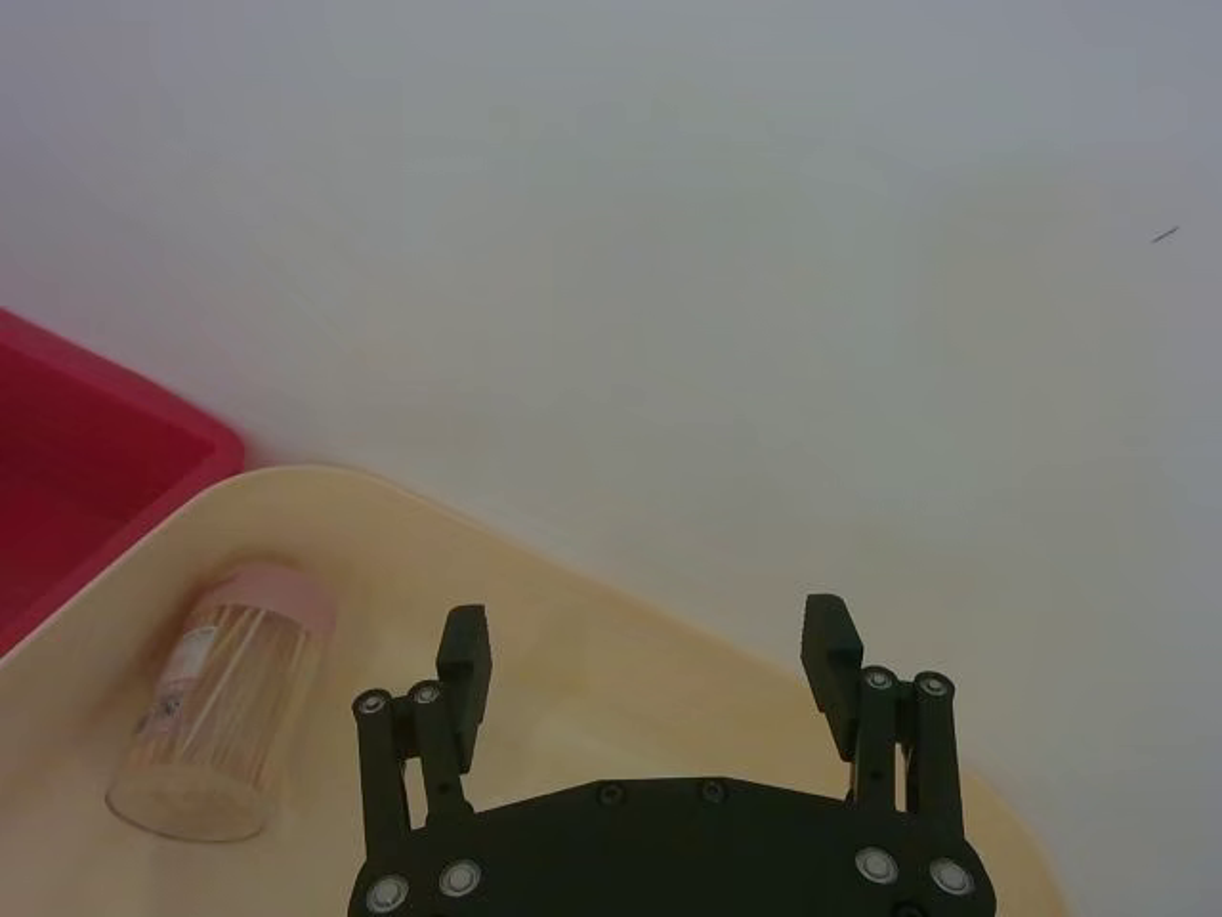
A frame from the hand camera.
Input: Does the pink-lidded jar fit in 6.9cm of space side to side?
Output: Yes
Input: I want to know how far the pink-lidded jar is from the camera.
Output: 21.3cm
